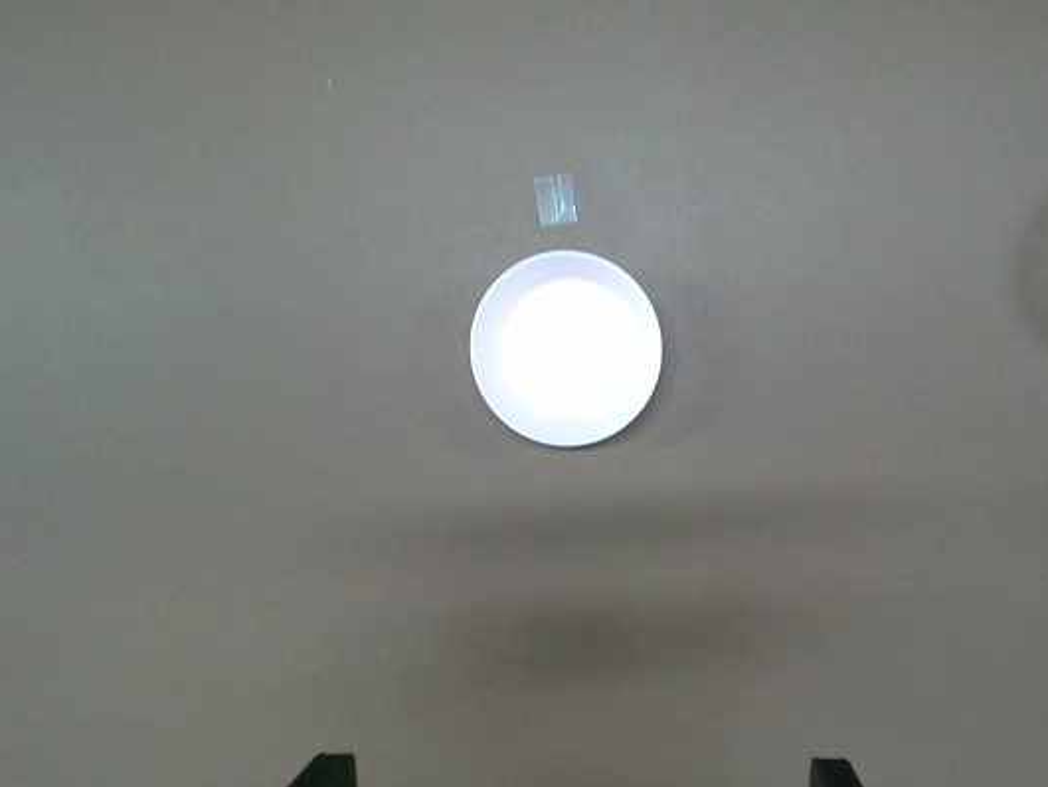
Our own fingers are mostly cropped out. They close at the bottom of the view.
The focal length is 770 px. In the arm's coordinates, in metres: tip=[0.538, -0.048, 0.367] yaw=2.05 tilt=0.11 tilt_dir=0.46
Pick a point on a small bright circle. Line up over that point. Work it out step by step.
Small bright circle: at (564, 331)
Spot straight below the gripper: (621, 465)
Error right in the picture ≈ -0.036 m
Error up in the picture ≈ 0.092 m
Picture right, in the arm's axes = (cos(yaw), sin(yaw)) = (cos(2.05), sin(2.05)) = (-0.461, 0.887)
Picture up, in the arm's axes = (-sin(yaw), cos(yaw)) = (-0.887, -0.461)
Move = error right · picture right + error up · picture up = -0.036 · (-0.461, 0.887) + 0.092 · (-0.887, -0.461) = (-0.065, -0.074) m
New position = tip + move = (0.538, -0.048) + (-0.065, -0.074) = (0.473, -0.122) m
Distance to move = √((-0.065)² + (-0.074)²) = 0.098 m
Lined up before moving (within 0.02 m)? 0.098 ≥ 0.02, so no
